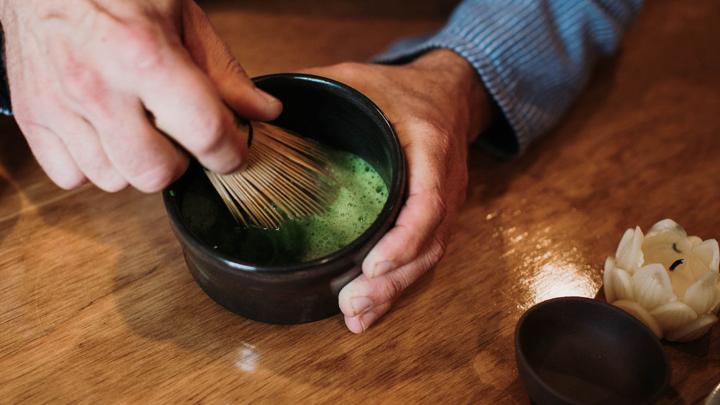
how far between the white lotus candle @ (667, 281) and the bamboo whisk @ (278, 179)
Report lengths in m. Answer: 0.186 metres
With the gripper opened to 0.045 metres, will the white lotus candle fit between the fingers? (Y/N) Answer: N
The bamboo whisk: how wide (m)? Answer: 0.057 metres
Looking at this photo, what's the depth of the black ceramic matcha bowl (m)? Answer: 0.352 metres
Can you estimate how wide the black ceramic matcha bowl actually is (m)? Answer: 0.115 metres
